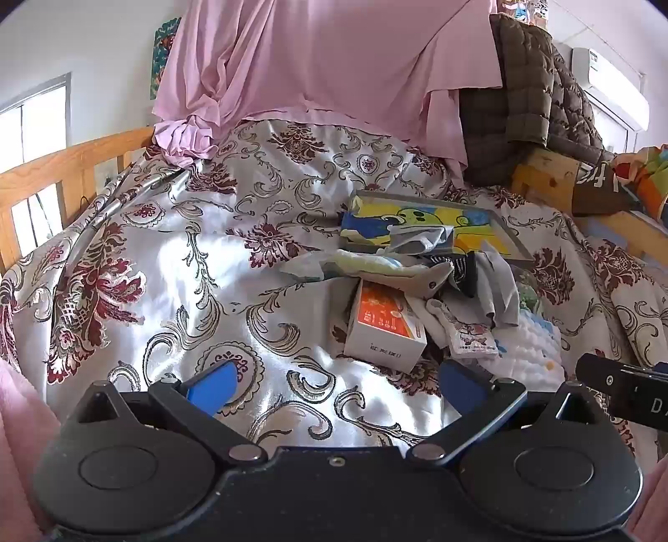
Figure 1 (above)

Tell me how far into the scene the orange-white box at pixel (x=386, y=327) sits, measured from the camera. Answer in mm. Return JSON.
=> {"result_mm": 308}
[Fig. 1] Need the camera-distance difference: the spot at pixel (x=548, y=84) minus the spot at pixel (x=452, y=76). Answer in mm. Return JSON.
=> {"result_mm": -170}
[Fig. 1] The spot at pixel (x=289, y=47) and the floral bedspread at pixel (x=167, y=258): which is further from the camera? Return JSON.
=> {"result": "spot at pixel (x=289, y=47)"}
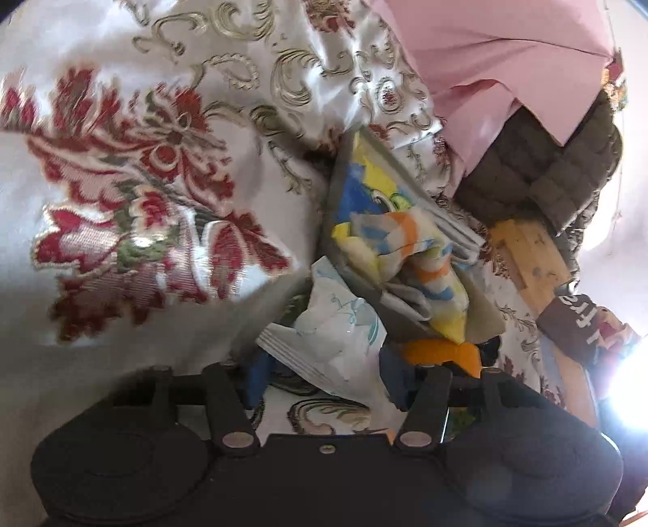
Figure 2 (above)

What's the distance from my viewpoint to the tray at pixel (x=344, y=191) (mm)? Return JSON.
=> {"result_mm": 235}
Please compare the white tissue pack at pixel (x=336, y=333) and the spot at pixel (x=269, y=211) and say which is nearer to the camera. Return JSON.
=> {"result": "white tissue pack at pixel (x=336, y=333)"}
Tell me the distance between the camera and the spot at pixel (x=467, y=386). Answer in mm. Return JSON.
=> {"result_mm": 86}
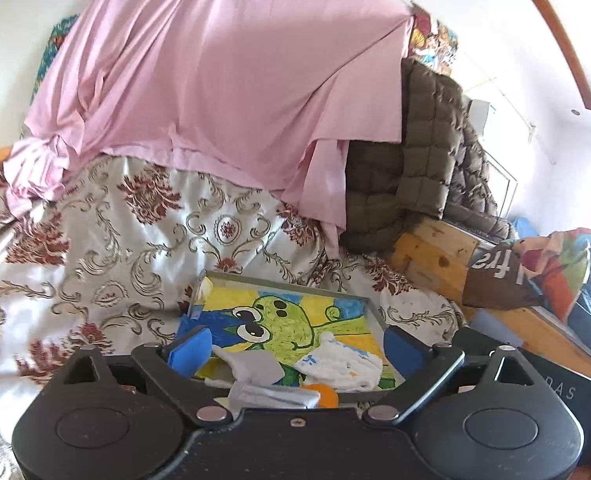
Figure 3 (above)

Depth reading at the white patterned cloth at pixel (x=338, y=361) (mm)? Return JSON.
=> {"result_mm": 409}
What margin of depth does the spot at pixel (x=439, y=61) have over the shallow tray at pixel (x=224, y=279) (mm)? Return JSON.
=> {"result_mm": 639}
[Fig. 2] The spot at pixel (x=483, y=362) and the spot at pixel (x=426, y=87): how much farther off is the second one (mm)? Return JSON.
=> {"result_mm": 235}
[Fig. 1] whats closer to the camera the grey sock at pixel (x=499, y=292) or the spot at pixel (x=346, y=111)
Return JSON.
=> {"result": "grey sock at pixel (x=499, y=292)"}
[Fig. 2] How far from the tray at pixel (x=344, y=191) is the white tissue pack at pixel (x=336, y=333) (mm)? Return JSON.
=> {"result_mm": 136}
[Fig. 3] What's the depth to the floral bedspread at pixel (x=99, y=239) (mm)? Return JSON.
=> {"result_mm": 450}
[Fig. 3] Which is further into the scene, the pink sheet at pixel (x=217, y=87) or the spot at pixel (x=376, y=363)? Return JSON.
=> {"result": "pink sheet at pixel (x=217, y=87)"}
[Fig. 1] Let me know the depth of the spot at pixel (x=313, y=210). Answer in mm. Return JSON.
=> {"result_mm": 650}
